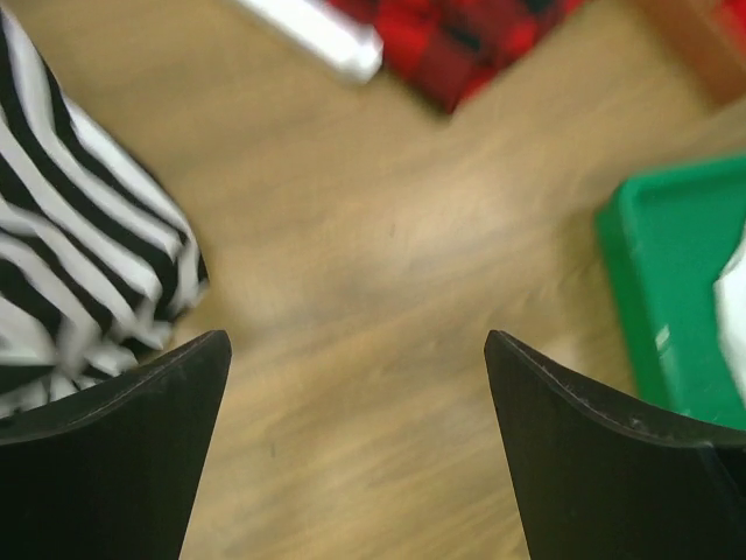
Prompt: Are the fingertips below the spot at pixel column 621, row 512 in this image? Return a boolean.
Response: False.

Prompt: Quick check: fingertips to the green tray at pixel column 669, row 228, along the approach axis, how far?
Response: 18.7 cm.

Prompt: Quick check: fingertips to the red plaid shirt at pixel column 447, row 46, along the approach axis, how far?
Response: 25.4 cm.

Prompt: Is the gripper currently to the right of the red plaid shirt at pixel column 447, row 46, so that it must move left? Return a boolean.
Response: False

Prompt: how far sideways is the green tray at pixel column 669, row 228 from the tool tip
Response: Right 24.2 cm.

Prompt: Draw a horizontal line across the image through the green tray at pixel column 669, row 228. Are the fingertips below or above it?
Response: Below.

